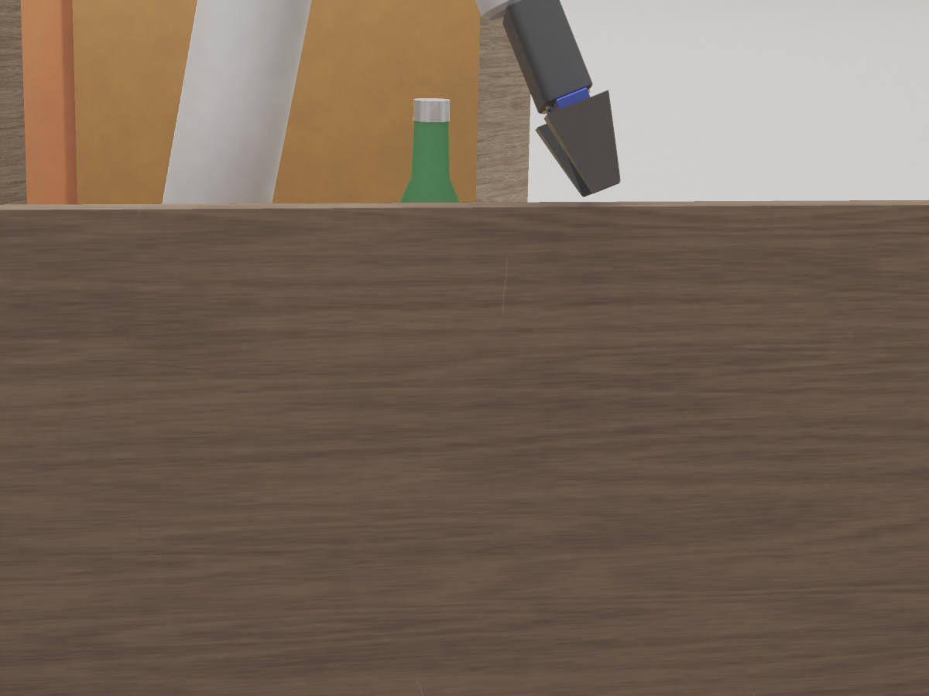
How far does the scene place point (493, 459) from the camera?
3.382ft

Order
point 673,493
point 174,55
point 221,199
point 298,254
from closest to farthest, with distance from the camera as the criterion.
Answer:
point 298,254 < point 673,493 < point 221,199 < point 174,55

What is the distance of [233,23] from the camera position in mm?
1097

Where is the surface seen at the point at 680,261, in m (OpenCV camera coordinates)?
(0.123, -0.049, 1.026)

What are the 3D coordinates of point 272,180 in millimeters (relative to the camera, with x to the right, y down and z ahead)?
(-123, -108, 1159)

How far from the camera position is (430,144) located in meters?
1.47

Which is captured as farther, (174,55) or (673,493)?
(174,55)

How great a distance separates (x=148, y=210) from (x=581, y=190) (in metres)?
0.24

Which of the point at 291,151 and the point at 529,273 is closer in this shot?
the point at 529,273

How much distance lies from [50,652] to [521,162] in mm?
6045

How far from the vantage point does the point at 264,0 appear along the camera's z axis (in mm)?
1092

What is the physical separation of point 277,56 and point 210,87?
4.6 cm

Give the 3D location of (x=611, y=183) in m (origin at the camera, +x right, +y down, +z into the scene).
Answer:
(0.078, -0.087, 0.957)

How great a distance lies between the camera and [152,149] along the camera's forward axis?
9.500 feet

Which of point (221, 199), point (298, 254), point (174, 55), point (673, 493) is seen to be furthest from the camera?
point (174, 55)

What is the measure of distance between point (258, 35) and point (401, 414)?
10.24 inches

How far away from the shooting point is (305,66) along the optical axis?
114.67 inches

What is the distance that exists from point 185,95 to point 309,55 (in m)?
1.81

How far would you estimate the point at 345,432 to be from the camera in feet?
3.32

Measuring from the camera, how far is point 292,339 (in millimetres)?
994

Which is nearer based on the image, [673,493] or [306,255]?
[306,255]

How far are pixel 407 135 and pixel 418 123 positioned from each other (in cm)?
150.4

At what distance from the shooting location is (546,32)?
95.2 cm
